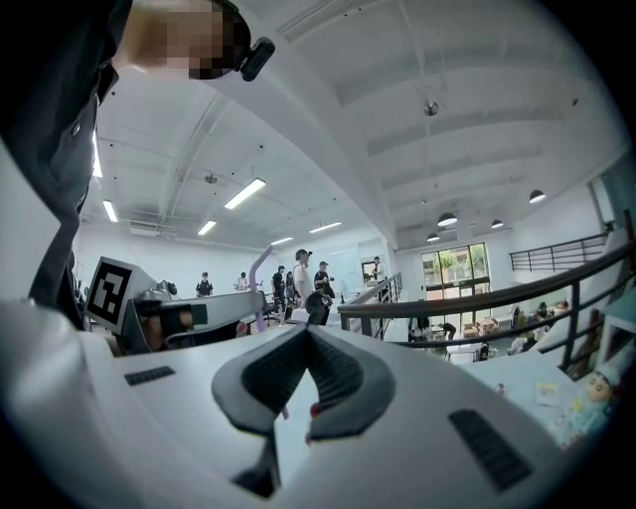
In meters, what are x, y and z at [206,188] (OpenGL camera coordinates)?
(-2.748, 1.726, -3.317)

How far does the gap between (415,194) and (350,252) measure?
3040mm

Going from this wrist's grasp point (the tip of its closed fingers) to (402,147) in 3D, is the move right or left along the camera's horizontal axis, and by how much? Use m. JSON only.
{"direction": "right", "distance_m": 1.989}

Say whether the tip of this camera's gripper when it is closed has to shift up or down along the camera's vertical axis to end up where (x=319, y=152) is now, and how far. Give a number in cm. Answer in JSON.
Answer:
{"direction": "up", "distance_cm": 86.0}

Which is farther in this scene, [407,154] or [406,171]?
[406,171]

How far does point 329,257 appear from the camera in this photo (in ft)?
19.283

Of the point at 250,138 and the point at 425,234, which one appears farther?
the point at 425,234

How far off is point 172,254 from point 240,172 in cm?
418.6

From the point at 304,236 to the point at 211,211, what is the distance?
3.820m

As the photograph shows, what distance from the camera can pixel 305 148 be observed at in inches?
39.63

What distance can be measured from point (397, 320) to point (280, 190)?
4357 mm

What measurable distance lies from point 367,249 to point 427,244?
3.047 meters

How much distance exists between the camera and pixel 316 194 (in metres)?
4.414

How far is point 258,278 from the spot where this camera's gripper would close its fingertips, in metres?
6.856

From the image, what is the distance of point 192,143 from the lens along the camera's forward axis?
5.731 ft

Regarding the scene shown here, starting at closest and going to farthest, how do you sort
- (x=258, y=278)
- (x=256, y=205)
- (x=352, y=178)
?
(x=352, y=178) < (x=256, y=205) < (x=258, y=278)

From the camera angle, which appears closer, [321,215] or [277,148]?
[277,148]

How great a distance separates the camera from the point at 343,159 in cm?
116.6

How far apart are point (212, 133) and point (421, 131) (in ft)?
12.775

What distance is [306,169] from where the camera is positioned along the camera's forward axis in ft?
10.755

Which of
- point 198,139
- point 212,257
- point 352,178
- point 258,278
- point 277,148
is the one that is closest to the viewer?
point 352,178

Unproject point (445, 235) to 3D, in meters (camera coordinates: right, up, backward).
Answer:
(5.809, 0.803, -5.162)

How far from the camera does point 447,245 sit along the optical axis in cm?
512.1

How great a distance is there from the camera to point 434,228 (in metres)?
5.450

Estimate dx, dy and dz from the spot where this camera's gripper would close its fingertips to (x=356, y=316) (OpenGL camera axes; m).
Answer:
(0.286, -0.332, -0.751)

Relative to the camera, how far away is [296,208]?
5.151 m

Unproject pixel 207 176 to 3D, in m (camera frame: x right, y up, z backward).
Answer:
(-1.654, 1.240, -1.975)
